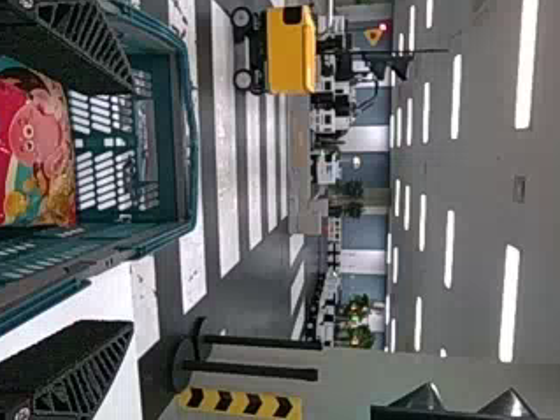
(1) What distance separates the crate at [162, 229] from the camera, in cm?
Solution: Approximately 38.4 centimetres.
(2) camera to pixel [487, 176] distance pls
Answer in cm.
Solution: I'd estimate 452.9 centimetres.
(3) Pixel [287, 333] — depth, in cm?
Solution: It's roughly 656.8 centimetres from the lens.
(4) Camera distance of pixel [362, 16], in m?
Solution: I'd estimate 12.854 metres.
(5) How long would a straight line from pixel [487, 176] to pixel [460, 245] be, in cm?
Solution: About 135.3 centimetres, straight-line.
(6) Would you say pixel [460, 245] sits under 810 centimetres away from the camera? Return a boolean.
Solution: true
